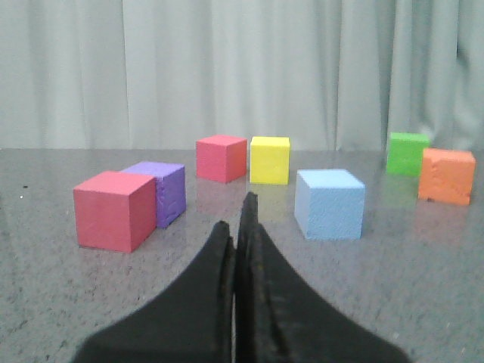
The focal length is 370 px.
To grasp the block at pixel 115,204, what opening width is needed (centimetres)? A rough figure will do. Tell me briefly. For the block at pixel 115,204, the width is 8 cm.
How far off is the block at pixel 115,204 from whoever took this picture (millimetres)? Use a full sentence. The estimated depth of the block at pixel 115,204 from the camera is 358 mm.
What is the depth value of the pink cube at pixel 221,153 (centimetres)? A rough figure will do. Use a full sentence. From where the picture was taken, the pink cube at pixel 221,153 is about 57 cm away.
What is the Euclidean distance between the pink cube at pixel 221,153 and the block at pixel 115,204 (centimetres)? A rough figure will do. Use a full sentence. The distance from the pink cube at pixel 221,153 to the block at pixel 115,204 is 24 cm.
